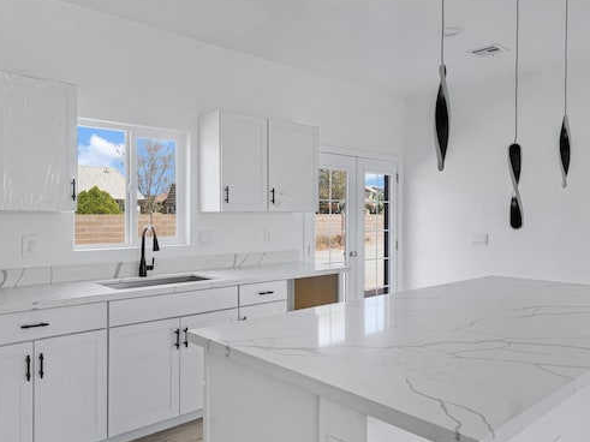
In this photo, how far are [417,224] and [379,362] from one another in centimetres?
420

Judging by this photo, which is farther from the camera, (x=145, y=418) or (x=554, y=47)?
(x=554, y=47)

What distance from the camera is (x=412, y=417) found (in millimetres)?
1008

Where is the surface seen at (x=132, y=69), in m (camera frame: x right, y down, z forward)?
(-1.09, -1.02, 3.24)

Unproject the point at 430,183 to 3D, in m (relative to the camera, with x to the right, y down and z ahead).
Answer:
(1.42, -0.40, 5.29)

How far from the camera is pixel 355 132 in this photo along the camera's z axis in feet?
16.0

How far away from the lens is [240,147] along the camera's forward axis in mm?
3568

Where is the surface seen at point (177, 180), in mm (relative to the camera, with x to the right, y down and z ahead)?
(-868, -297, 3580)

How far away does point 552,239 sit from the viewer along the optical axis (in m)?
4.50

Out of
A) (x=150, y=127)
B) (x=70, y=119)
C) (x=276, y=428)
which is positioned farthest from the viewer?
(x=150, y=127)

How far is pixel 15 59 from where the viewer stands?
2720 millimetres

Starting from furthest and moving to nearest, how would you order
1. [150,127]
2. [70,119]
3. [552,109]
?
[552,109] → [150,127] → [70,119]

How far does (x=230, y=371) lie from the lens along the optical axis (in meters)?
1.56

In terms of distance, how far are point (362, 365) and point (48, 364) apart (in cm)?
176

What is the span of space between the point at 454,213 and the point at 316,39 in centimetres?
245

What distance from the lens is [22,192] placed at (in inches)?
98.2

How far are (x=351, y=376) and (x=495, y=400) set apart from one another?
1.05 feet

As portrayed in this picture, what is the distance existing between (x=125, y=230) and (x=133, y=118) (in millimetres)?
760

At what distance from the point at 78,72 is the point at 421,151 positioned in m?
3.60

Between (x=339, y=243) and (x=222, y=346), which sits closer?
(x=222, y=346)

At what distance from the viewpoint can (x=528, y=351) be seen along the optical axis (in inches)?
58.2

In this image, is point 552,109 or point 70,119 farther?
point 552,109

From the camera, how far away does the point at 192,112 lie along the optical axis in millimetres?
3589
